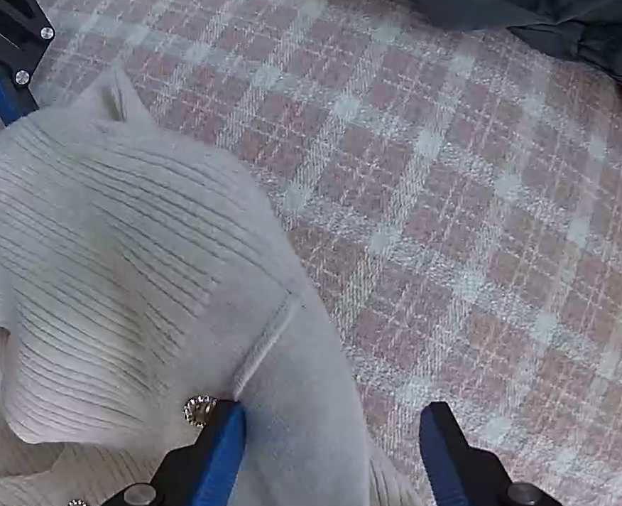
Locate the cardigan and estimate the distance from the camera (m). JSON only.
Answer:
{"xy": [101, 263], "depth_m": 0.128}

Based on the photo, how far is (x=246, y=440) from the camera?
0.363 feet

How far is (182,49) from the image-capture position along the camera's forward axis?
0.200 m

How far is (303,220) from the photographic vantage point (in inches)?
7.20

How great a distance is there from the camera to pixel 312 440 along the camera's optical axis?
107 mm

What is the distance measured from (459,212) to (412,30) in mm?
99

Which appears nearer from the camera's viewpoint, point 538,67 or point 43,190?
point 43,190

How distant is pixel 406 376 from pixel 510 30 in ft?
0.607

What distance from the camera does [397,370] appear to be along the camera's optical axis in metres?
0.171

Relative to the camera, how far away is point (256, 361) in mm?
114

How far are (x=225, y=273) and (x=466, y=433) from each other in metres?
0.124

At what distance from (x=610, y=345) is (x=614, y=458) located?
5.9 cm

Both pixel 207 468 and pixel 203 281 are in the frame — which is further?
pixel 203 281

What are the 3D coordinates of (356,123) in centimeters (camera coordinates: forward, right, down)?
(18.9, 2.0, -5.8)

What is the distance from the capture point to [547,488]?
0.525ft

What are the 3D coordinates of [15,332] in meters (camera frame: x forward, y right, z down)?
(0.130, -0.108, 0.026)

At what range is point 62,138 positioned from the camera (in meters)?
0.143
